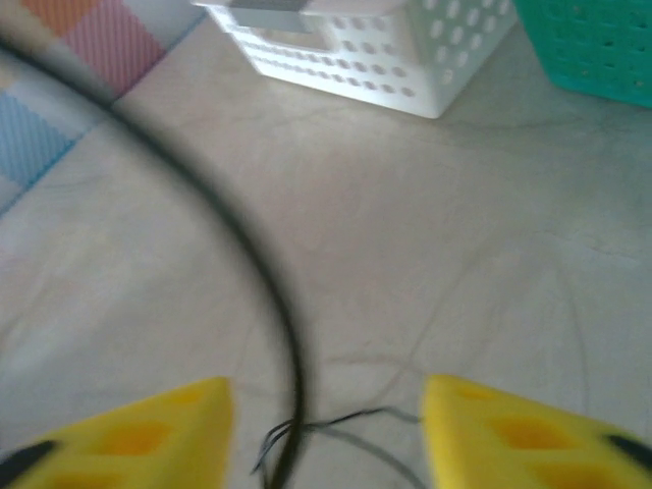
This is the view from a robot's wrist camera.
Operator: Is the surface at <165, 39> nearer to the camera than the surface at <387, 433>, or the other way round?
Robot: The surface at <387, 433>.
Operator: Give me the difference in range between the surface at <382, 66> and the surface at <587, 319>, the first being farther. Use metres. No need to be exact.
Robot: 0.07 m.
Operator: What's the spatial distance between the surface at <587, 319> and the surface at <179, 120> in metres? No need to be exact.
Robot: 0.37 m.
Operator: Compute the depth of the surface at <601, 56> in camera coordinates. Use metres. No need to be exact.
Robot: 0.17 m.
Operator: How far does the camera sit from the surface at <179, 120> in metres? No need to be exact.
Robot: 0.39 m.
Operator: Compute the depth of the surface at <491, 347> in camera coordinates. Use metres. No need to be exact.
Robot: 0.17 m.
